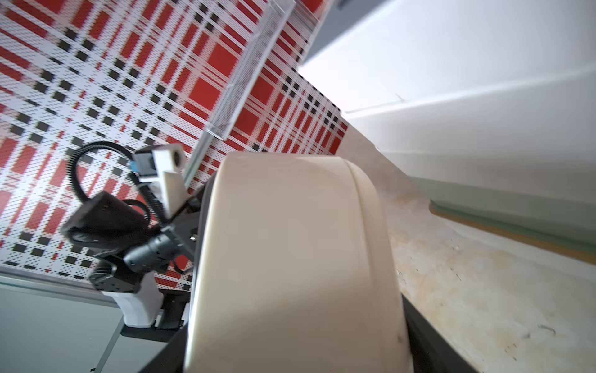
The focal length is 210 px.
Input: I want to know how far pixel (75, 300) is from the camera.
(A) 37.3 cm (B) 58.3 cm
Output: B
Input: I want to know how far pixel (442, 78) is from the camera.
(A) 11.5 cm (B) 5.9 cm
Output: A
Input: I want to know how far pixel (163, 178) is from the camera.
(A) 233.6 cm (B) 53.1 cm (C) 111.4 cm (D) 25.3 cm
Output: D
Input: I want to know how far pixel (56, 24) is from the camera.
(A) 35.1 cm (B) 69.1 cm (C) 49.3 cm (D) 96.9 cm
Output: C
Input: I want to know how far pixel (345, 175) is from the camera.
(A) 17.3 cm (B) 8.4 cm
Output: B
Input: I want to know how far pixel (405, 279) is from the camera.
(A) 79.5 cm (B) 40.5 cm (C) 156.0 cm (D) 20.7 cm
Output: B
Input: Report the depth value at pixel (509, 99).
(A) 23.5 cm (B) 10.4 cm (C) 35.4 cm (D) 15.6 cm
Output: B
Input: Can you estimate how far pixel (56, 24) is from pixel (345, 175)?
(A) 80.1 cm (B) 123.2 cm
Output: A
